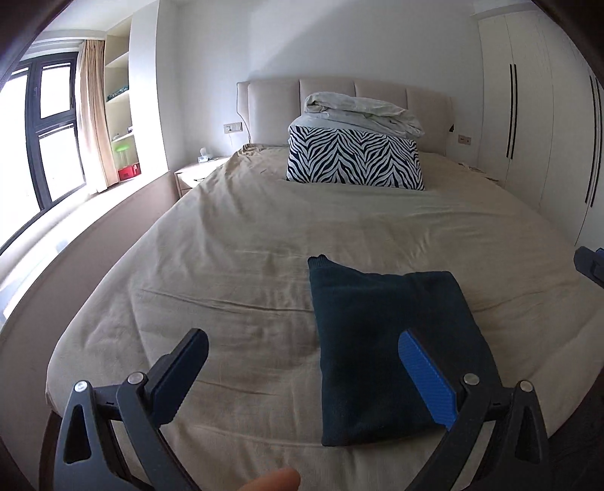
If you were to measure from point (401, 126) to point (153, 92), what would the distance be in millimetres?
1902

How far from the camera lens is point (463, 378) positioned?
61mm

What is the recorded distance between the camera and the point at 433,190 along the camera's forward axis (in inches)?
33.60

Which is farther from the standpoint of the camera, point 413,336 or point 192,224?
point 192,224

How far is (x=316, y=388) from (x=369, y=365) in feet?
0.23

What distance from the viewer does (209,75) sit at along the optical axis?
1465 millimetres

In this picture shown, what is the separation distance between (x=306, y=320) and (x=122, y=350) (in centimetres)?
31.1

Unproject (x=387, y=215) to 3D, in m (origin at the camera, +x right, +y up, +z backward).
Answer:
(0.246, 0.131, -0.638)

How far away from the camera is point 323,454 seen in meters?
0.18

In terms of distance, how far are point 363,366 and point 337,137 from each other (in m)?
0.92

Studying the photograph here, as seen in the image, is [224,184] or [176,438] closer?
[176,438]

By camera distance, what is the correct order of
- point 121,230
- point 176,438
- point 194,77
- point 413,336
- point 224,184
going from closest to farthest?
point 413,336 < point 176,438 < point 224,184 < point 121,230 < point 194,77

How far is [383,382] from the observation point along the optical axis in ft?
0.70

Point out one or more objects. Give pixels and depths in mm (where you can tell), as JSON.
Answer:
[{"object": "padded headboard", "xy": [272, 110], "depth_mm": 1586}, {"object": "dark teal garment", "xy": [393, 348], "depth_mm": 249}, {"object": "zebra-print pillow", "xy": [355, 159], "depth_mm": 882}, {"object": "beige bed sheet", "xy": [245, 264], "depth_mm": 450}, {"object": "bundled white duvet", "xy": [362, 113], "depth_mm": 945}, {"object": "window", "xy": [34, 144]}]

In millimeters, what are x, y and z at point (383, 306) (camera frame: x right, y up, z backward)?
(110, -64, -300)

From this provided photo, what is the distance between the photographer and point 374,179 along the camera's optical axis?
0.88 metres

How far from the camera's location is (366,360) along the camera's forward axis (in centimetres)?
23.6

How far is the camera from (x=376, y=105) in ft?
2.98
